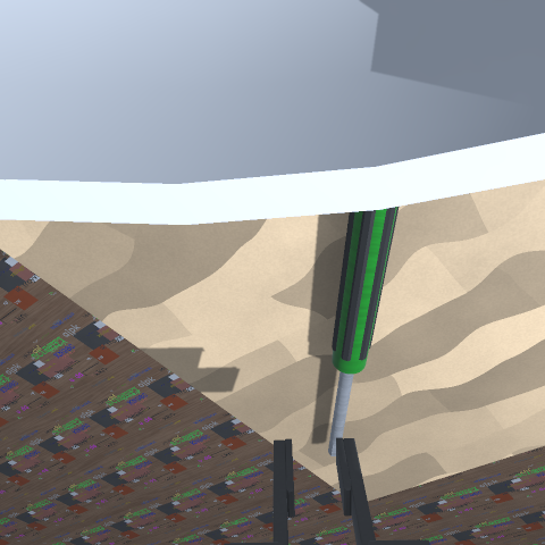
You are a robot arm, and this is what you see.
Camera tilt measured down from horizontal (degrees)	49°
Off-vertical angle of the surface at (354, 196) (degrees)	90°
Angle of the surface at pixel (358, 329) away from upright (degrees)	81°
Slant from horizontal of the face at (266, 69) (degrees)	78°
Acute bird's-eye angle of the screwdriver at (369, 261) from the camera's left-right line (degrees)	89°
